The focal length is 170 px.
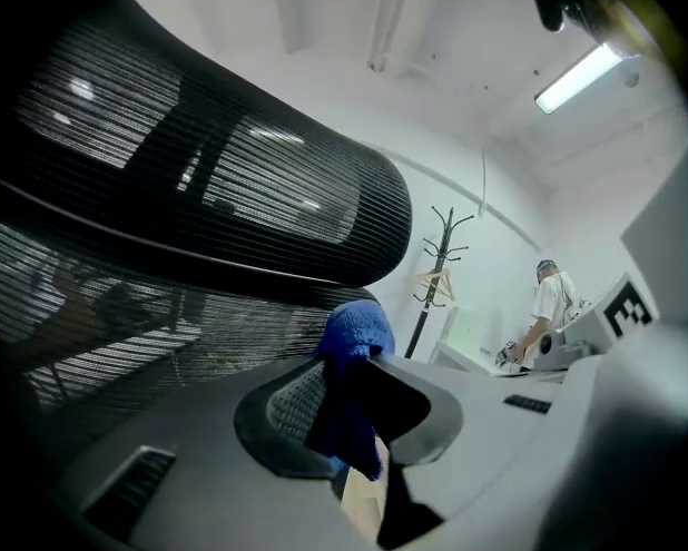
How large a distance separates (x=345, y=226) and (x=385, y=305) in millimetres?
1222

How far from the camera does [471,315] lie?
4.186 ft

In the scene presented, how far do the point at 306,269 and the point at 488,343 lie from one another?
204.0 centimetres

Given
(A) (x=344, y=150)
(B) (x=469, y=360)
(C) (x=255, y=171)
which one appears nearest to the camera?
(C) (x=255, y=171)

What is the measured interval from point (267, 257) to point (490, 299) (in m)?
1.937

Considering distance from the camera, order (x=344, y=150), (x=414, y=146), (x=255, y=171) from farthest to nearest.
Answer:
(x=414, y=146)
(x=344, y=150)
(x=255, y=171)

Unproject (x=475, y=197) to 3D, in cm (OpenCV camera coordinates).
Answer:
(125.4, -73.2, 126.6)

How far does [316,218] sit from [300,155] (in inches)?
1.89

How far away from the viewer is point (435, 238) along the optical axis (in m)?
1.283

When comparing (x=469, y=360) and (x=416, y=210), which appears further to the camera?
(x=416, y=210)

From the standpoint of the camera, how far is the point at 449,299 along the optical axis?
44.70 inches

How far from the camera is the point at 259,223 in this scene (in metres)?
0.091

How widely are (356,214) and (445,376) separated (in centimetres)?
11.7

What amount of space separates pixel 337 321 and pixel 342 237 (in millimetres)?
61

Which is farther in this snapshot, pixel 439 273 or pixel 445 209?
pixel 445 209

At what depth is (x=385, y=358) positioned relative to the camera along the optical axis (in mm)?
87

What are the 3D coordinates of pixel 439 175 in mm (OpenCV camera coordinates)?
(847, -886, 1240)

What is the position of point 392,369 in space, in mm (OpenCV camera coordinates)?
(23, 46, 74)

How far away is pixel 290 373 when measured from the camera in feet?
0.232

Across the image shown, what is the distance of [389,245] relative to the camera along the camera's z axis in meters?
0.137

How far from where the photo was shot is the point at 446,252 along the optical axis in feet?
3.464

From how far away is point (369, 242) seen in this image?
0.131 meters
